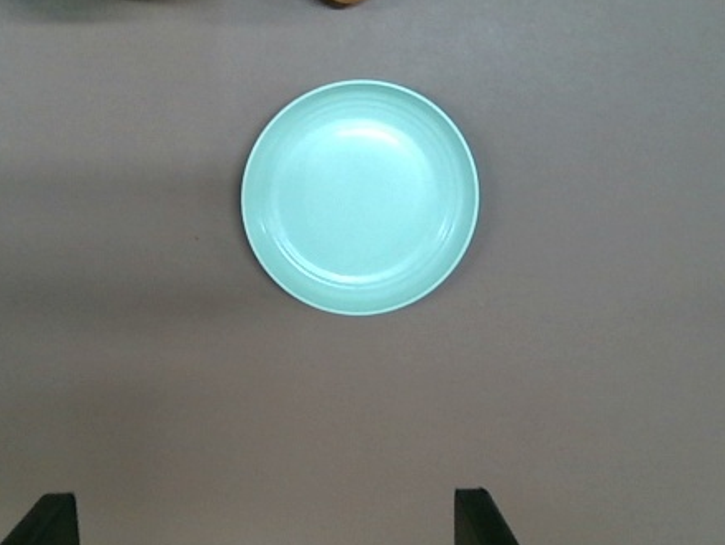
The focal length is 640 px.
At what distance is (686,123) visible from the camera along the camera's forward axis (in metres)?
0.557

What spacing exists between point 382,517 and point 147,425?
249 millimetres

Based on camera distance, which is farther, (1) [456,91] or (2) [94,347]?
(2) [94,347]

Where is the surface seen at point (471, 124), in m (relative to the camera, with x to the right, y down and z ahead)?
(0.091, -0.125, 0.543)

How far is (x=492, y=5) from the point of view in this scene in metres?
0.520

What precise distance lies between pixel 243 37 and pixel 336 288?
224 millimetres

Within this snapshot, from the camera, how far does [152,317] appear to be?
56.7 cm

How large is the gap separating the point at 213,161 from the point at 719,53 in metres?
0.430

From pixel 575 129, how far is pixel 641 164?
2.63 inches

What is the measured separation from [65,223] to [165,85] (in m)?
0.152

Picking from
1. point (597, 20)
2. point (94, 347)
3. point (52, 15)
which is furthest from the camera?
point (94, 347)

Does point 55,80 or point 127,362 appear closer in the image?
point 55,80

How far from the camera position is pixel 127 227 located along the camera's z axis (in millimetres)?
544

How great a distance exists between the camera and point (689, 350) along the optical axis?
0.613 metres

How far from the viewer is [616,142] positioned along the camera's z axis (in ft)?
1.828

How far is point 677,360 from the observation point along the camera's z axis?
0.615 metres

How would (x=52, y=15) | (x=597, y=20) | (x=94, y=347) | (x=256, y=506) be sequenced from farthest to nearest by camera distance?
1. (x=256, y=506)
2. (x=94, y=347)
3. (x=597, y=20)
4. (x=52, y=15)

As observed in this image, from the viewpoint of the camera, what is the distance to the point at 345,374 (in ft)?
1.951

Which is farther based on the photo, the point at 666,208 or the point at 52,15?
the point at 666,208

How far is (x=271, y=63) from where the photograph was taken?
0.518m

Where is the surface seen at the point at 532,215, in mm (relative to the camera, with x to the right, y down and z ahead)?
(147, -50, 568)

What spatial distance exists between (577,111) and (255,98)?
0.888 feet

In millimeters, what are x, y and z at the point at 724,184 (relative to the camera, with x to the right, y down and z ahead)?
(313, -77, 574)
